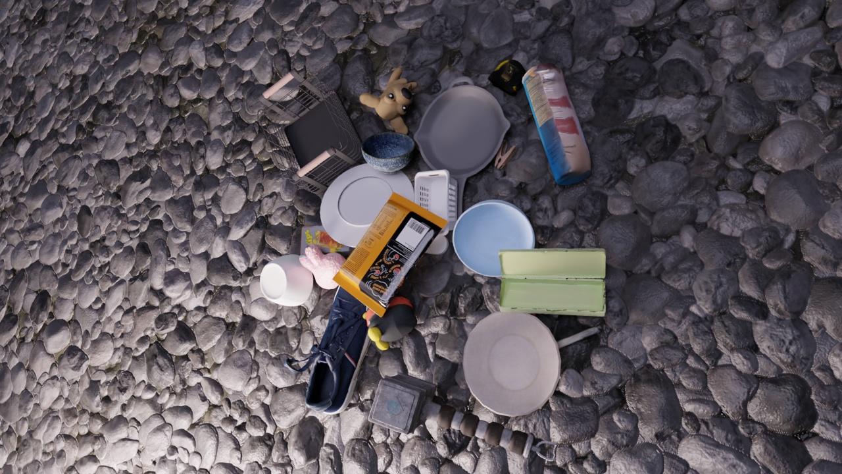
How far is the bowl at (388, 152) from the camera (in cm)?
128.5
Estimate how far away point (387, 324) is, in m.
1.15
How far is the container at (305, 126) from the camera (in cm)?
134.9
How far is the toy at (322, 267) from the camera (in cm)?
128.0
